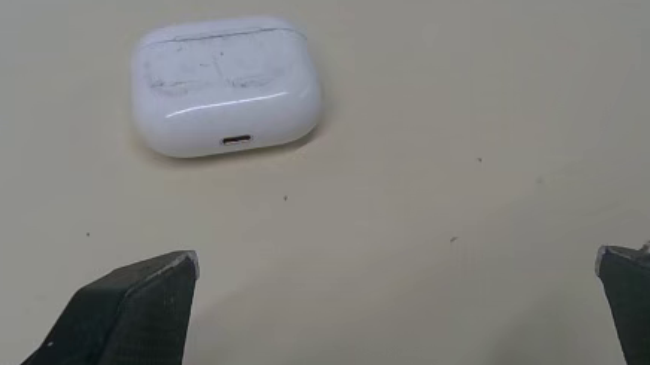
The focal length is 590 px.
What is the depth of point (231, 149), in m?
0.161
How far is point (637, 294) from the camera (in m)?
0.088
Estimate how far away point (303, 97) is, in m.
0.162
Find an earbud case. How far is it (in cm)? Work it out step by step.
Location: (227, 85)
Endpoints: (132, 97), (317, 75)
Size in the image = √((317 − 132)² + (97 − 75)²) = 186 px
Real size ≈ 5.0 cm
Distance from the camera = focal length × real size ÷ size in the image = 590 × 5.0 ÷ 186 = 15.9 cm
